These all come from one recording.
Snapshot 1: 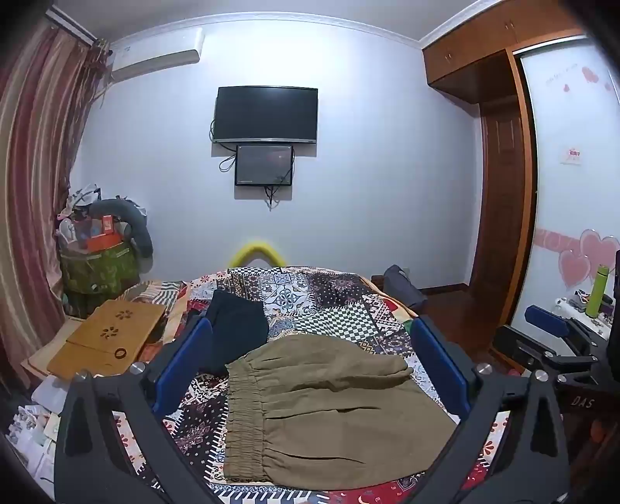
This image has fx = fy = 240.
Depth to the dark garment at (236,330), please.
0.650 m

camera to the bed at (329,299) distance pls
0.902 m

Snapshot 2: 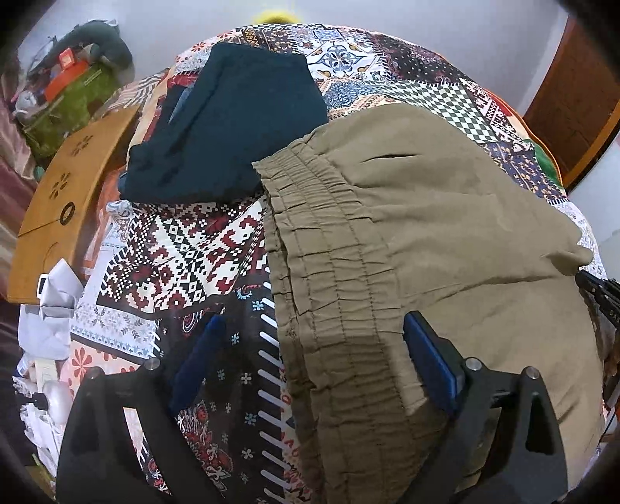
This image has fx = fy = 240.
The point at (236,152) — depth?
0.238 m

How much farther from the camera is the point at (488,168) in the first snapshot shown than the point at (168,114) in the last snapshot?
1.527 m

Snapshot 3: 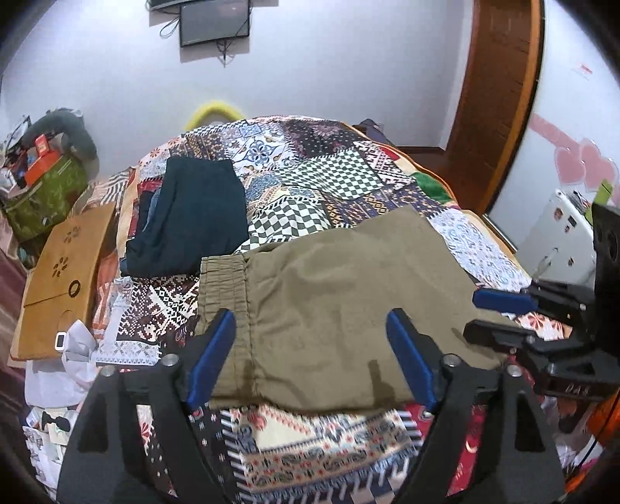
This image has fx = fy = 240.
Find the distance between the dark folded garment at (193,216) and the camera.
0.433 m

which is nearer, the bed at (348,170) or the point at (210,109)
The bed at (348,170)

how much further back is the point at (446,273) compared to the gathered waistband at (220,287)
0.109 m

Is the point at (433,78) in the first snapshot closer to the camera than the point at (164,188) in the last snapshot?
No

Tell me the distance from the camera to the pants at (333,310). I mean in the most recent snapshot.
0.216 m

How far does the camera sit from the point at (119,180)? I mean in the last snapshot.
0.707 m

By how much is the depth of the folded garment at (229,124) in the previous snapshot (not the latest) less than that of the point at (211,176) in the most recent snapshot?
0.270 m

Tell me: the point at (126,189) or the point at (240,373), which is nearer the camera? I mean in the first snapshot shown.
The point at (240,373)

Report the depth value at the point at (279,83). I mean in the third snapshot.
1.262 m

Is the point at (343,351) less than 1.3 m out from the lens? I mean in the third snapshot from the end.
Yes

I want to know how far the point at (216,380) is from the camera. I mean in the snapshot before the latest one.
0.111 m

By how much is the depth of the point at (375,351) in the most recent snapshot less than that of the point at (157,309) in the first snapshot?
0.622 m

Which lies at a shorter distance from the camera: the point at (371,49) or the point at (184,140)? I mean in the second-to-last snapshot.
The point at (184,140)

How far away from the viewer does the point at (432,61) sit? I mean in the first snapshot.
1.473 m

